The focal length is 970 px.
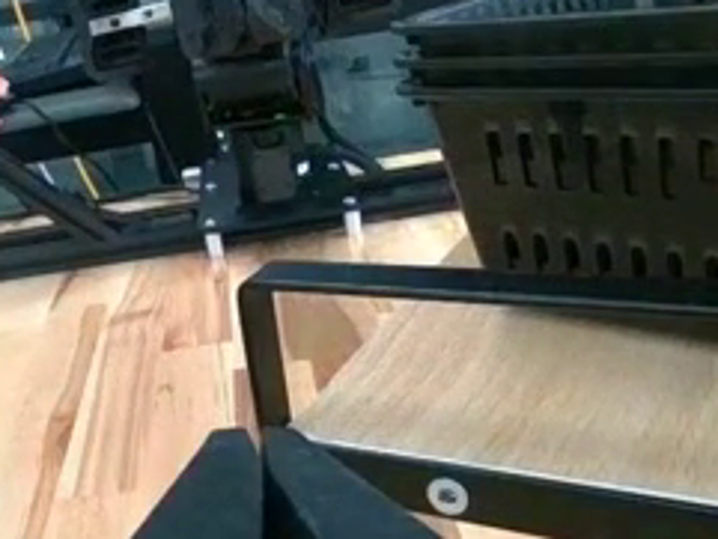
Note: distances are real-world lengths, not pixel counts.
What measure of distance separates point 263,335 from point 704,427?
77 mm

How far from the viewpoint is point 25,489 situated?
0.45 meters

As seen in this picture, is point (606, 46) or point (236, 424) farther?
point (236, 424)

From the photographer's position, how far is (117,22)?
0.56 meters

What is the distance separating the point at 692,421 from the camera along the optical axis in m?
0.18

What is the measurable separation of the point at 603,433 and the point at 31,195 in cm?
68.5

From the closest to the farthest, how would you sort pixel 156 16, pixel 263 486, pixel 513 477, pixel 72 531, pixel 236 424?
pixel 263 486 < pixel 513 477 < pixel 72 531 < pixel 236 424 < pixel 156 16

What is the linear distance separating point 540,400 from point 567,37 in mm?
67

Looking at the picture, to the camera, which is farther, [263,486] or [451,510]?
[451,510]

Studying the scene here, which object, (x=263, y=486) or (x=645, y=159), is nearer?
(x=263, y=486)

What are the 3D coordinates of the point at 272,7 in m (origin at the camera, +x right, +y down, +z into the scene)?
(-0.050, -0.146, 0.547)

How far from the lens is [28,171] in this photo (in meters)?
0.78

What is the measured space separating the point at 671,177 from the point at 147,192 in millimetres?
774

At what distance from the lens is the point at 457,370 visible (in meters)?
0.20

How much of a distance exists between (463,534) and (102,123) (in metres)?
0.88

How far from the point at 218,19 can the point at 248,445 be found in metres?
0.49

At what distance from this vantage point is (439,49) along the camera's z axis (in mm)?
206

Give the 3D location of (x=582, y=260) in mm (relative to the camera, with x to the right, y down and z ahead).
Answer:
(45, -2, 212)

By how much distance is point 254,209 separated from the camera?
763 millimetres

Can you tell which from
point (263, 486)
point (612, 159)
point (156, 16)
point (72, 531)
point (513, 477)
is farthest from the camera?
point (156, 16)

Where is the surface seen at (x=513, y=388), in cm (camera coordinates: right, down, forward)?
(2.9, 2.3, 19.6)

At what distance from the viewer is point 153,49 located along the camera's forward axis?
1.882 ft

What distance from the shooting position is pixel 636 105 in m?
0.19
